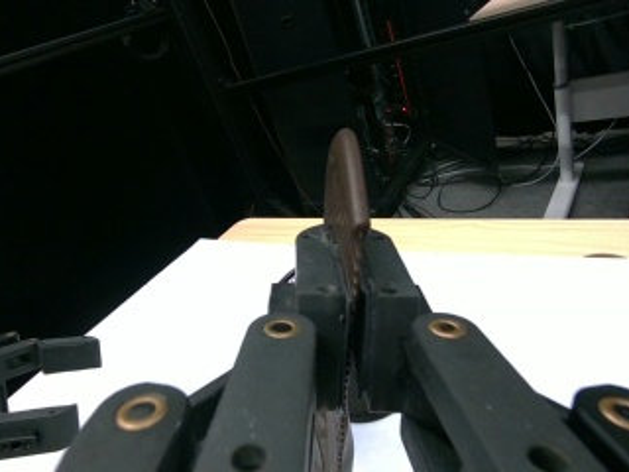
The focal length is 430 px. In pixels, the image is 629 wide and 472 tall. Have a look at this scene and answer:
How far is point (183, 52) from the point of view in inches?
54.44

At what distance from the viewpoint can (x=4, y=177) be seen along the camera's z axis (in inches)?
41.53

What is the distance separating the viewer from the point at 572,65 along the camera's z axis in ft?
5.324

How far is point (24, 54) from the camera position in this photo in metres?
1.035

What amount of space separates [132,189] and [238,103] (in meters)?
0.477

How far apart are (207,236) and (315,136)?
587 mm

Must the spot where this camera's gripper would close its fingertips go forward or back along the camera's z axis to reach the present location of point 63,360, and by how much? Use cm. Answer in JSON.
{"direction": "forward", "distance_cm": 18.1}

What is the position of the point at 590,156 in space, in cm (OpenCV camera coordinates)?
(110.1, -31.8, 172.1)

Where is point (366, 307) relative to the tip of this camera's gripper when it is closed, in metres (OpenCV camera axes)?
(0.004, 0.005, -0.031)

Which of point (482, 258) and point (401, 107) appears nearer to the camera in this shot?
point (482, 258)

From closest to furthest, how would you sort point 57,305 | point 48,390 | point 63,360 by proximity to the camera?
1. point 63,360
2. point 48,390
3. point 57,305

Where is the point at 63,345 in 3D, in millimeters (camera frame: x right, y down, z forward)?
(-174, 76, 290)

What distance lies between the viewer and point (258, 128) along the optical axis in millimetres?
1601

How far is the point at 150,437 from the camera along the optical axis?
0.170ft

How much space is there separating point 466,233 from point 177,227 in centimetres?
125.5

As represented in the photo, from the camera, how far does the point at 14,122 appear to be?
1068 mm

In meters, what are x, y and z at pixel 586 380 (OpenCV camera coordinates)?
(0.180, 0.096, 0.285)

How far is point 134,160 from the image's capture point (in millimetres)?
1389

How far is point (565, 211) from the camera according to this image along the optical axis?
56.30 inches

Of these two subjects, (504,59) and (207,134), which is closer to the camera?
(207,134)

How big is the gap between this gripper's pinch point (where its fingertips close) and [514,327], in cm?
28.1

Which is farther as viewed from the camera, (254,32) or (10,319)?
(254,32)

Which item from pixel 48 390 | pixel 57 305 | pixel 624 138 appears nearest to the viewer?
pixel 48 390

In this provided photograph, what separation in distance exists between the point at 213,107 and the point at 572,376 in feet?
4.544

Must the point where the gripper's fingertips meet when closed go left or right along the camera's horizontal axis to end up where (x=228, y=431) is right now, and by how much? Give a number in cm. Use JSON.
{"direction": "left", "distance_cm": 1.6}

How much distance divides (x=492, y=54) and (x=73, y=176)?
1.633m

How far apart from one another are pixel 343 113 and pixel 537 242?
4.132 ft
